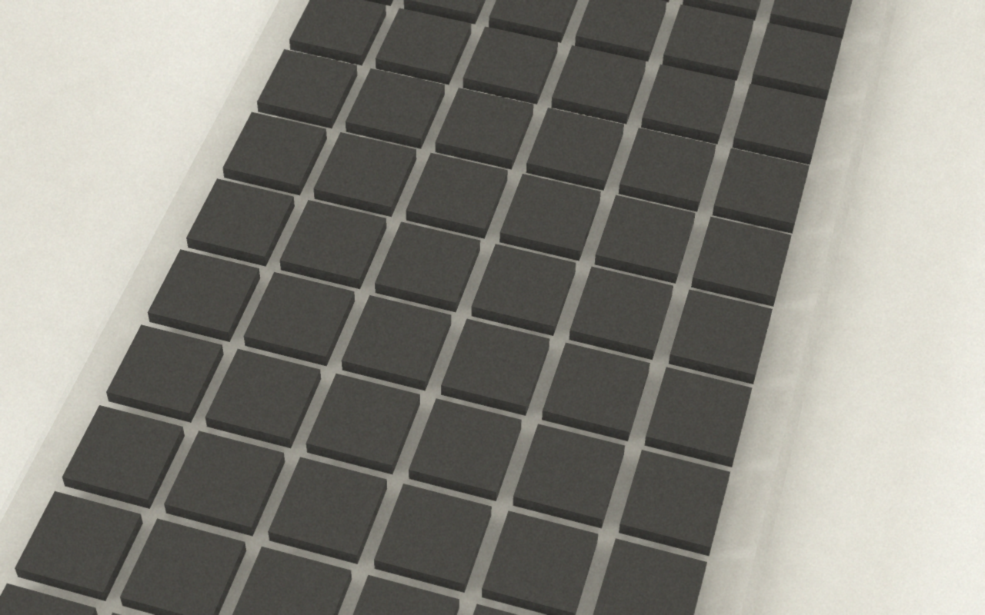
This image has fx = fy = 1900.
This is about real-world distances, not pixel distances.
### What is the distance between point x=589, y=394 and point x=304, y=111, measured point to point? No need to be exact.
9 cm

### Who's closer to the camera, point x=304, y=111 or point x=229, y=583?
Point x=229, y=583

### In the actual world, point x=673, y=433 is how far from point x=602, y=75? No need to be exact.
9 cm

### Quick one: depth of point x=602, y=75? No need to be exact.
39 cm

### Give me the depth of point x=673, y=433. No need to be exact.
34 cm

### Say the depth of point x=589, y=394. No need to be exact.
34 cm

### Could you work out the distance between point x=229, y=583 and point x=704, y=94? No need to be exact.
14 cm

